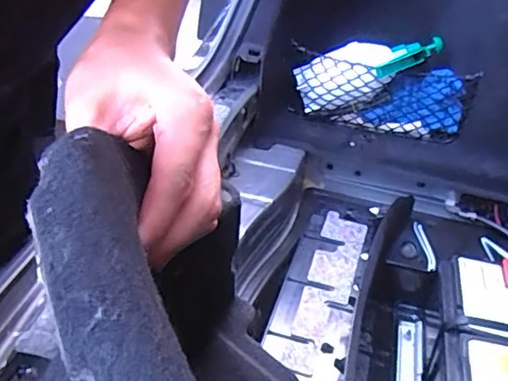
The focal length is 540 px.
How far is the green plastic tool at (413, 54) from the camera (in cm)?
106.2
